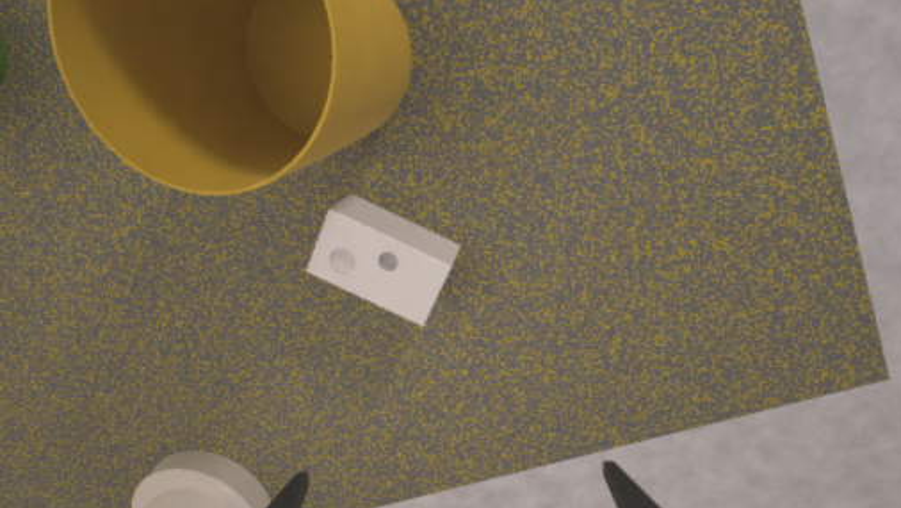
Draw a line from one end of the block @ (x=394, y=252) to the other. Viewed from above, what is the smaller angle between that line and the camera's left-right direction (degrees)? ~24 degrees
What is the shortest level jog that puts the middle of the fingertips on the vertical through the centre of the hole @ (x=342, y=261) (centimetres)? ~7 centimeters
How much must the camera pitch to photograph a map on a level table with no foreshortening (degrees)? ~21 degrees
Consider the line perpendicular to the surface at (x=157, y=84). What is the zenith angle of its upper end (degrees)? ~89 degrees
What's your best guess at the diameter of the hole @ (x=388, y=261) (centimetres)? ~1 centimeter
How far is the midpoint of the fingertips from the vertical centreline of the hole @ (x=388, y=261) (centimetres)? ~5 centimeters
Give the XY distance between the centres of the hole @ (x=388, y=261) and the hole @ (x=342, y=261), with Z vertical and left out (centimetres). ~2 centimeters
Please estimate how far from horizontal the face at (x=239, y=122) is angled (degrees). ~87 degrees
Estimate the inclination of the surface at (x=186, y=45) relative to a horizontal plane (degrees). ~88 degrees
